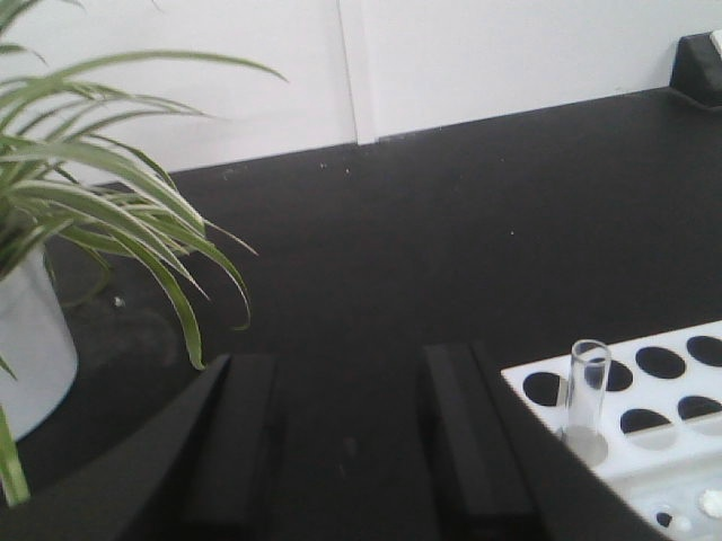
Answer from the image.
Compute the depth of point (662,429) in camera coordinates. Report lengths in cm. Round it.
26cm

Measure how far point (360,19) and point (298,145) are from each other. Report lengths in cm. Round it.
19cm

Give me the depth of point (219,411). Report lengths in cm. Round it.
10cm

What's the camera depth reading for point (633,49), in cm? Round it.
76cm

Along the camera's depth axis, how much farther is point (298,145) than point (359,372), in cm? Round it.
34cm

